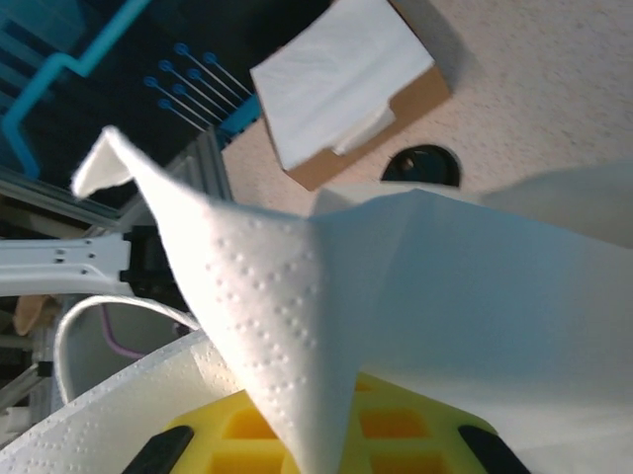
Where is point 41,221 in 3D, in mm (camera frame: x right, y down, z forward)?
(-1163, -81, 1609)

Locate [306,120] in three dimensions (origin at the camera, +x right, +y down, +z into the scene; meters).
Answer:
(-0.014, -0.146, 0.471)

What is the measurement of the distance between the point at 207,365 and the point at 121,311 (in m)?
0.620

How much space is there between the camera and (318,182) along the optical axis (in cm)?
49.9

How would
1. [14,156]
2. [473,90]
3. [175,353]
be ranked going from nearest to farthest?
[175,353] → [473,90] → [14,156]

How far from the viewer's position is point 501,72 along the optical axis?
0.412 metres

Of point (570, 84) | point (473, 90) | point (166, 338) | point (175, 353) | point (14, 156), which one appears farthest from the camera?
point (14, 156)

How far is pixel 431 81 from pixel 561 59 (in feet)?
0.409

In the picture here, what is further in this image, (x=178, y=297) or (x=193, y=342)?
(x=178, y=297)

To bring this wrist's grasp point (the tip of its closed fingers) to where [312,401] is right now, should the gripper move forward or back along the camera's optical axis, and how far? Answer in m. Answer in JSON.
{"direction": "back", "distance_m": 0.039}

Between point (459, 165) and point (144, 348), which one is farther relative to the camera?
point (144, 348)

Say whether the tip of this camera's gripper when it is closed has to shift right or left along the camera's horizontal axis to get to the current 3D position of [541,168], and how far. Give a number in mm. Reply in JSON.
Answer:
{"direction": "right", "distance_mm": 208}

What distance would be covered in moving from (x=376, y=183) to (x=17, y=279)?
39.3cm

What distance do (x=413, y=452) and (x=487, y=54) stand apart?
476mm

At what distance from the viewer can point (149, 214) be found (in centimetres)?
71.9

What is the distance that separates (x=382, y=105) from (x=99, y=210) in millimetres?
616

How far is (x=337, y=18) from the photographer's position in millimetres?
496

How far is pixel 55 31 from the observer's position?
509 mm

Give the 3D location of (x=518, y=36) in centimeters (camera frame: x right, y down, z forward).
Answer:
(21.7, -22.2, 41.4)

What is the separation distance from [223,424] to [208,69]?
0.646 m

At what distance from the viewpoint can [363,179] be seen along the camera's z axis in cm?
47.1

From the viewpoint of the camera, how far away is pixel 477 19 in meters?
0.450

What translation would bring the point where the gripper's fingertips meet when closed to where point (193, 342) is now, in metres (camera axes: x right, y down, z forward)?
(-0.034, -0.008, 0.007)

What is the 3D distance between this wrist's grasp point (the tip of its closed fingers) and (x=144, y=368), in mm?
46

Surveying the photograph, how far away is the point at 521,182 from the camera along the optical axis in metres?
0.357

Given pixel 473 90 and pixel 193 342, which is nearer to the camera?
pixel 193 342

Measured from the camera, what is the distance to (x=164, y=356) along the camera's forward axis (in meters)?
0.100
